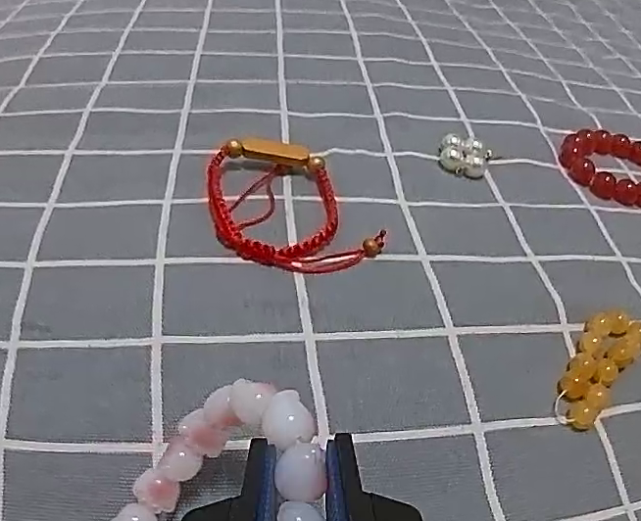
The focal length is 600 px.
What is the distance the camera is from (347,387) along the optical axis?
0.623 ft

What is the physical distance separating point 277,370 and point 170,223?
0.262 feet

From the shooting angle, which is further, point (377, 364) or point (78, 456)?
point (377, 364)

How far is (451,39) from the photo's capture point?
1.378 ft

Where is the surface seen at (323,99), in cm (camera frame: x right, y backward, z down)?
(0.2, -32.4, -8.9)

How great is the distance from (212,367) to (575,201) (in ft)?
0.654

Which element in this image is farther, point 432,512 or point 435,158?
point 435,158

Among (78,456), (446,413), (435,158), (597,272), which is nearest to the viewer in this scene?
(78,456)

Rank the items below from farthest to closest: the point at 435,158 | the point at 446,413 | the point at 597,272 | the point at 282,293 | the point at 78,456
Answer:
the point at 435,158
the point at 597,272
the point at 282,293
the point at 446,413
the point at 78,456

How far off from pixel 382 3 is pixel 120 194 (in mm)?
310

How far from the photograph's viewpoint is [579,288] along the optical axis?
23.7cm

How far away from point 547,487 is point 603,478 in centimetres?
2.4

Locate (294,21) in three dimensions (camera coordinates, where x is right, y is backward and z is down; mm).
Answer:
(-17, -404, -170)

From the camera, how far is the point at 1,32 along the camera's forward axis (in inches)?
14.26

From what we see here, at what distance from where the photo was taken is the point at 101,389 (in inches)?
7.00

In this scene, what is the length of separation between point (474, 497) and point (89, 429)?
119 mm

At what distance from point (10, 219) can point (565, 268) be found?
0.233m

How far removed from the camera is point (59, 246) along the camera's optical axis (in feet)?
0.712

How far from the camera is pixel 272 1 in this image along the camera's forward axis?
429 mm

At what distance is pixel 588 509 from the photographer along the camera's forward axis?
0.169 meters

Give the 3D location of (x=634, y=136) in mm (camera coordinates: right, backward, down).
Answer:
(206, -353, -85)

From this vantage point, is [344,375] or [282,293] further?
[282,293]

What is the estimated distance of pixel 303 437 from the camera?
125mm
